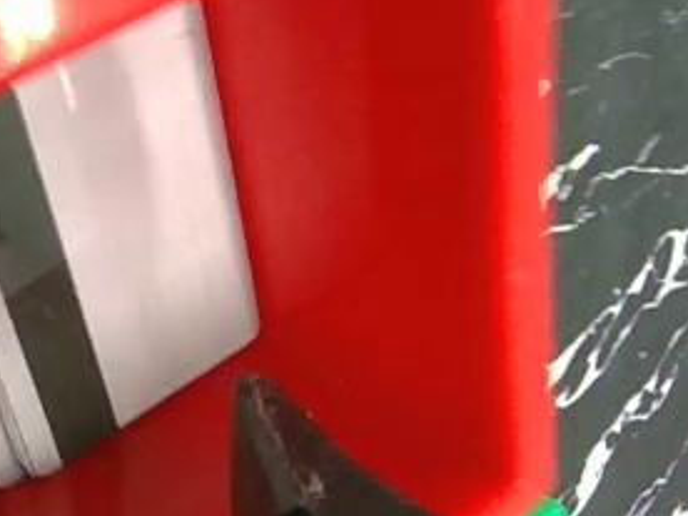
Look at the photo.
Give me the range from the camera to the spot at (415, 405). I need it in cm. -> 18.7
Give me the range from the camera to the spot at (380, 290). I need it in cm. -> 18.0
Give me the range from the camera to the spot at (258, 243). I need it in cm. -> 19.9
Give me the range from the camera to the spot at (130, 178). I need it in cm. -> 17.8
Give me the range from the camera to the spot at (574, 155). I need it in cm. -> 31.0
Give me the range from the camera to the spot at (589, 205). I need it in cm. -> 32.5
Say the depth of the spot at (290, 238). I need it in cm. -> 19.1
